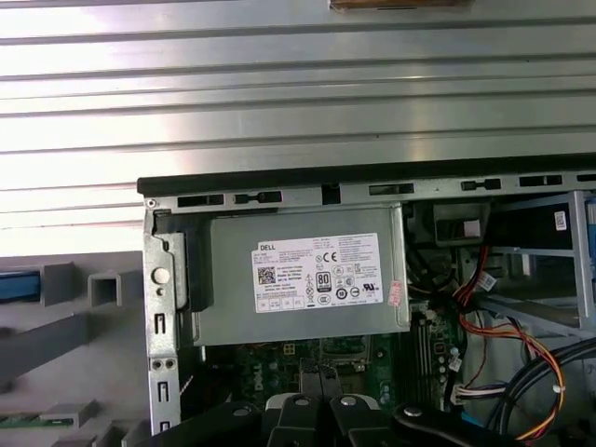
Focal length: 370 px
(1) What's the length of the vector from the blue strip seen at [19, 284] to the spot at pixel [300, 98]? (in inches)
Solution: Close to 12.2 inches.
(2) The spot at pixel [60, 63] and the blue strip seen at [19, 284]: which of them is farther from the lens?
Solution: The spot at pixel [60, 63] is the more distant one.
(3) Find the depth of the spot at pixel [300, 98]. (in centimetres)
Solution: Close to 38.5 centimetres.
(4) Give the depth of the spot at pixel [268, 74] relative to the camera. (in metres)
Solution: Close to 0.385 metres.
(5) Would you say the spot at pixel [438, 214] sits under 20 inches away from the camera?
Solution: yes
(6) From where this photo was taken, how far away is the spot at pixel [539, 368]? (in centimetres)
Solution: I'd say 29.1 centimetres.
